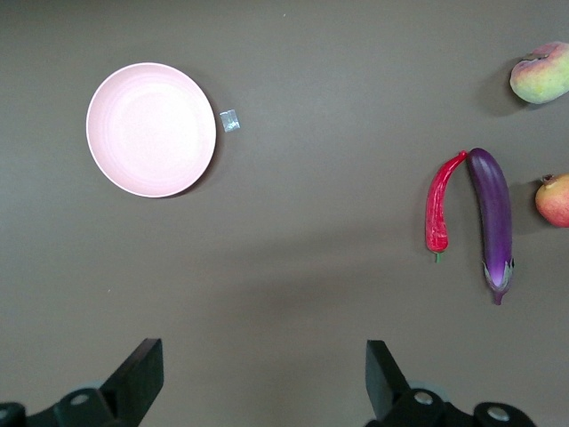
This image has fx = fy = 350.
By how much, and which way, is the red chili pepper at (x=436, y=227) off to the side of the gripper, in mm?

right: 238 mm

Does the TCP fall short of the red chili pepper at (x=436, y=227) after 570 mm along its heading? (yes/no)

no

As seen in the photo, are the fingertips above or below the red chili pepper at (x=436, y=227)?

below

